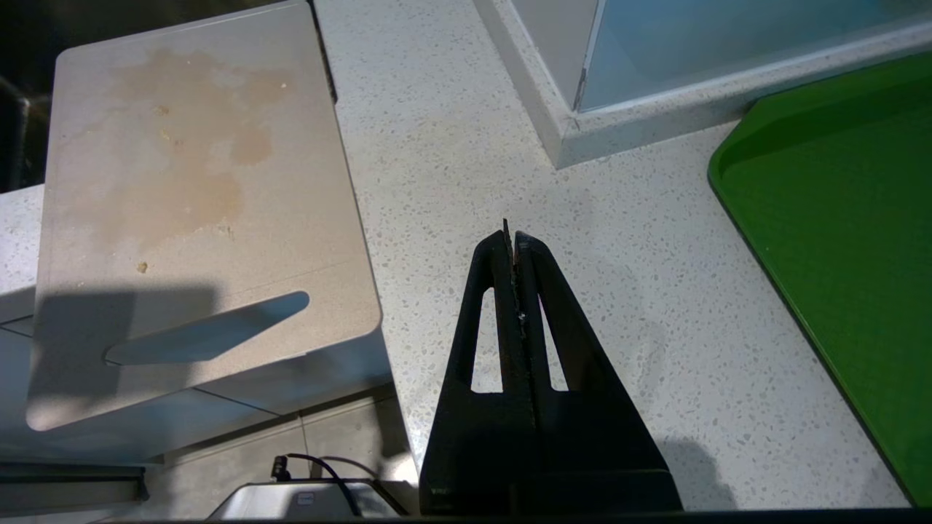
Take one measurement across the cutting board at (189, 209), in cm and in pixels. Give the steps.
True size: about 25.0 cm
Edge pixels: (40, 243), (348, 173)
Size in pixels = sqrt((348 - 40)^2 + (243 - 173)^2) = 316 px
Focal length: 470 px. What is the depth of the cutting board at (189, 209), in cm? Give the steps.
Distance = focal length * true size / size in pixels = 470 * 25.0 / 316 = 37.2 cm
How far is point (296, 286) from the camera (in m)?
0.351
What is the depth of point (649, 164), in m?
0.396
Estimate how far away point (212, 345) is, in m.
0.336
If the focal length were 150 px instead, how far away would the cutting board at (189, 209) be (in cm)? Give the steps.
Distance = focal length * true size / size in pixels = 150 * 25.0 / 316 = 11.9 cm
